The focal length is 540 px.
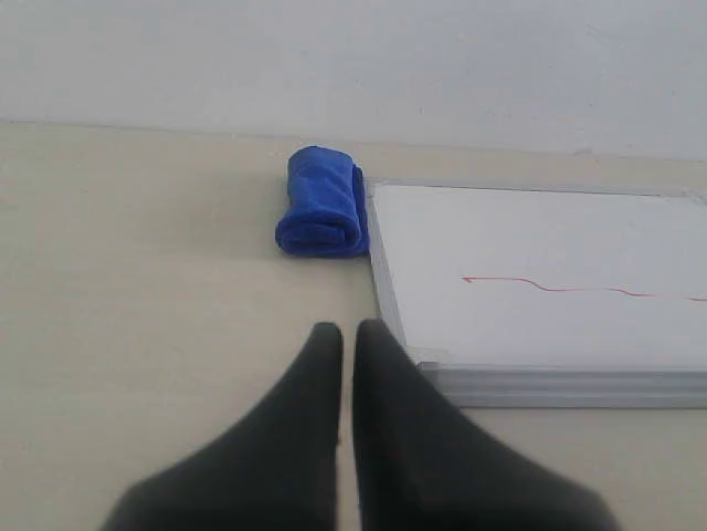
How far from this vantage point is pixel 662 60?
645 millimetres

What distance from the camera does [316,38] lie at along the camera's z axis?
0.609 metres

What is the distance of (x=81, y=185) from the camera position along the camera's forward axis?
54.0 cm

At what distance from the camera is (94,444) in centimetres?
30.2

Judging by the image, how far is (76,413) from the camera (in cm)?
31.9

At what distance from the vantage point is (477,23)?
608 mm

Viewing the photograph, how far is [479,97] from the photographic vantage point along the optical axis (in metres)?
0.662

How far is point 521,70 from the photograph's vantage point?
0.644 metres

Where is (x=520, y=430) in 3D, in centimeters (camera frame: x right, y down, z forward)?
(10.3, 11.5, 33.3)

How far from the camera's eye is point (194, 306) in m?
0.405

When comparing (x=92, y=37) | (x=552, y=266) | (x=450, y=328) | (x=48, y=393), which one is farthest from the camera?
(x=92, y=37)

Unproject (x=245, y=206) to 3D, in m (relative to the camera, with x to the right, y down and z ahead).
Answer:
(-0.104, -0.034, 0.536)

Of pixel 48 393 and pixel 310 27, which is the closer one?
pixel 48 393

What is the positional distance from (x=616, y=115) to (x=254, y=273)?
1.678ft

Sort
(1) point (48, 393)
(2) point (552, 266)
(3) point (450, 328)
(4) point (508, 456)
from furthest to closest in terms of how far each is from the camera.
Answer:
(2) point (552, 266), (3) point (450, 328), (1) point (48, 393), (4) point (508, 456)

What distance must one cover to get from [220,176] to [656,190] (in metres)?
0.501

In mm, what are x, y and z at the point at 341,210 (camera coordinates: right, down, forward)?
(-8, -26, 464)

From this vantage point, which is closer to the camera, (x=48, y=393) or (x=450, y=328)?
(x=48, y=393)

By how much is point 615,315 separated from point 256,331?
281 mm

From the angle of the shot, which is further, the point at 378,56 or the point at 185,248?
the point at 378,56

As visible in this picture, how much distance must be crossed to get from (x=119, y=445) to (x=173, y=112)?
1.462ft

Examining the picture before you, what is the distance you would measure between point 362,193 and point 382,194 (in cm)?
3.2

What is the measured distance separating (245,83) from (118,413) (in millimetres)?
424
